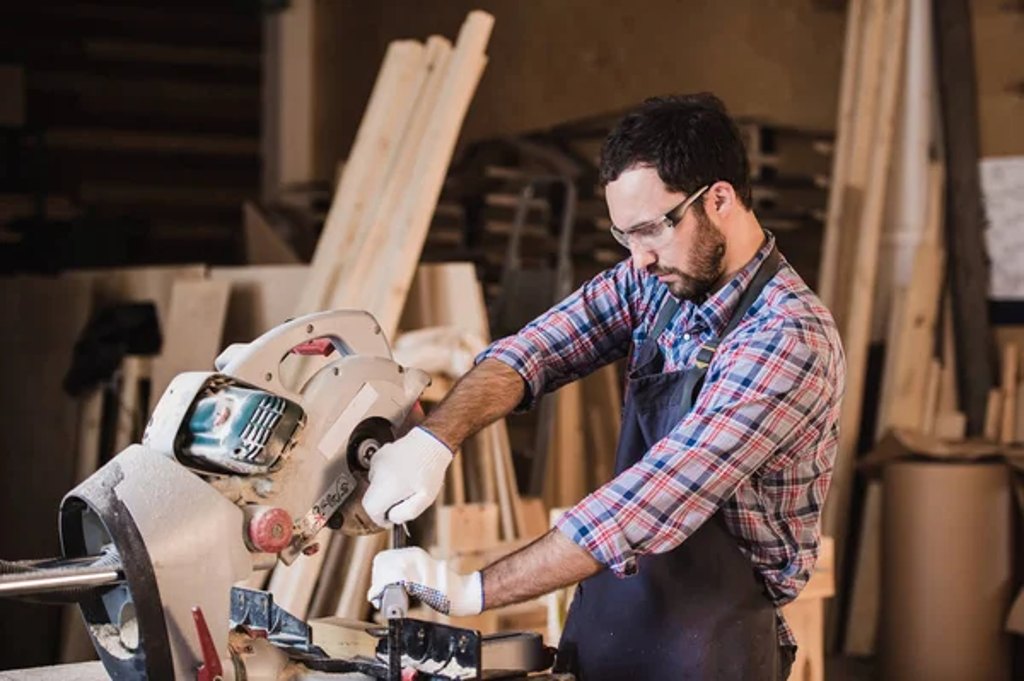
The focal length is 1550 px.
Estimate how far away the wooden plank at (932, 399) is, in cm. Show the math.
Endpoints: (936, 357), (926, 433)
Physical size ≈ 25.8 cm
Size in pixels = √((936 - 926)² + (433 - 357)²) = 77 px
Depth = focal length · physical size / size in pixels = 1550 · 25.8 / 77 = 519.4 cm
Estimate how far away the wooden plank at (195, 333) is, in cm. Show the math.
Endpoints: (187, 279), (154, 405)
Physical size ≈ 42.7 cm
Size in pixels = √((187 - 154)² + (405 - 279)²) = 130 px
Depth = focal length · physical size / size in pixels = 1550 · 42.7 / 130 = 509.1 cm
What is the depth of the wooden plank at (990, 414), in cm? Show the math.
Endpoints: (998, 387), (988, 441)
Physical size ≈ 18.1 cm
Size in pixels = √((998 - 988)² + (441 - 387)²) = 55 px
Depth = focal length · physical size / size in pixels = 1550 · 18.1 / 55 = 510.1 cm
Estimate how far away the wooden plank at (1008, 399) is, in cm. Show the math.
Endpoints: (1011, 342), (1008, 443)
Physical size ≈ 33.4 cm
Size in pixels = √((1011 - 1008)² + (443 - 342)²) = 101 px
Depth = focal length · physical size / size in pixels = 1550 · 33.4 / 101 = 512.6 cm
